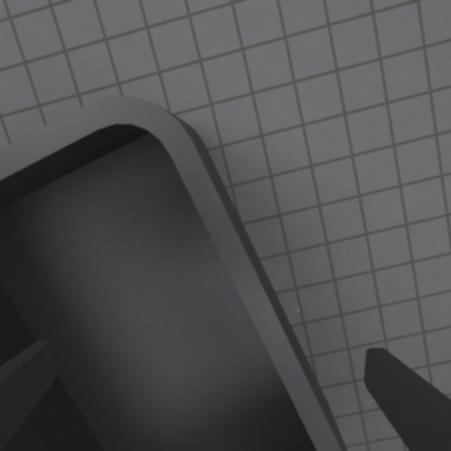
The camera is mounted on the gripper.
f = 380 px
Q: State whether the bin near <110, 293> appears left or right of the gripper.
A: Should be left.
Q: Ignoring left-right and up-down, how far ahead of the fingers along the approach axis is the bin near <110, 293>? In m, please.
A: Roughly 0.075 m ahead of the tips.
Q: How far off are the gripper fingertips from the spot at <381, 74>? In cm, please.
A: 13.8 cm in a straight line.
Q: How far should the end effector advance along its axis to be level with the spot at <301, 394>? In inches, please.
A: The spot at <301, 394> is 0.4 in ahead.
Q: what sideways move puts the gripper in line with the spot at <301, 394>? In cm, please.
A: From here, 2.9 cm to the right.
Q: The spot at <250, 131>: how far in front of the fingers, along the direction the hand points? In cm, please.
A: Estimated 7.2 cm.
